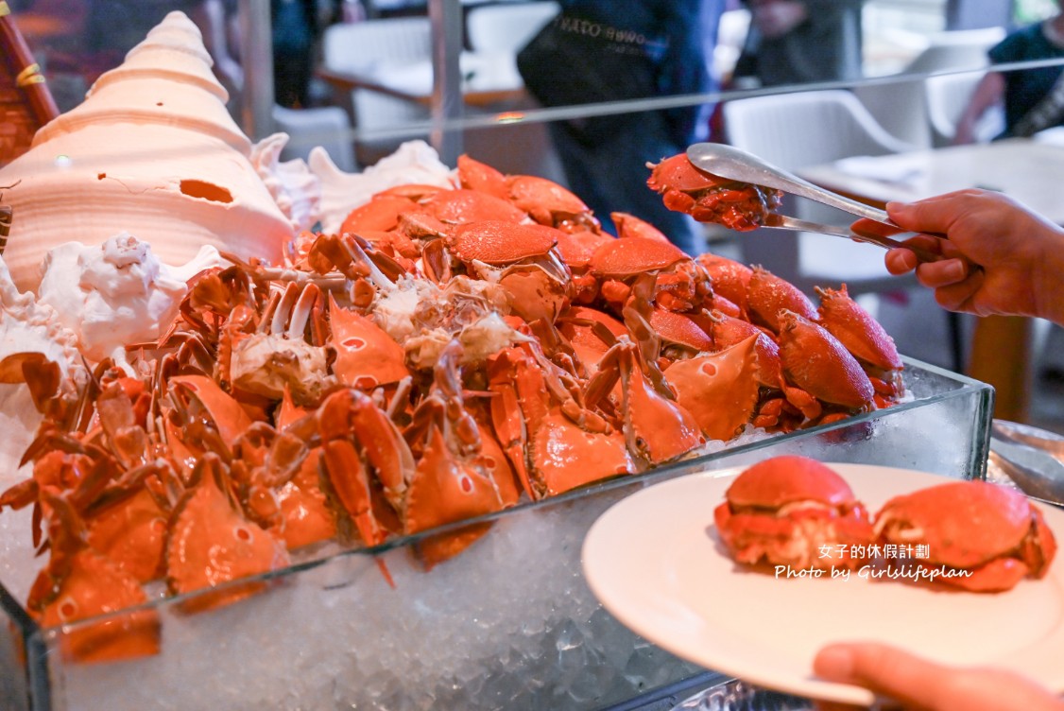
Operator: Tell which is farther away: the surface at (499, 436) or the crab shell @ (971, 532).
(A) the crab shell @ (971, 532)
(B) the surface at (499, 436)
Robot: (B) the surface at (499, 436)
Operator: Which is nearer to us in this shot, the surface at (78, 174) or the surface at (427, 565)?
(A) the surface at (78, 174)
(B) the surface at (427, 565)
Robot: (B) the surface at (427, 565)
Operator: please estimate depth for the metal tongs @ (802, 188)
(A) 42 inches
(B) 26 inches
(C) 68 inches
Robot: (A) 42 inches
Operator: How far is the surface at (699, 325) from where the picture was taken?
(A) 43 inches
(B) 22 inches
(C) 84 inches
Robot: (A) 43 inches
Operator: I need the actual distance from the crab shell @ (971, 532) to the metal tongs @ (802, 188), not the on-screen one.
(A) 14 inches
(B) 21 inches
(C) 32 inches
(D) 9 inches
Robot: (A) 14 inches
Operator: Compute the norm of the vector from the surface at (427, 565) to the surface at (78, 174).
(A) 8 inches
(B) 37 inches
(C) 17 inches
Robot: (C) 17 inches
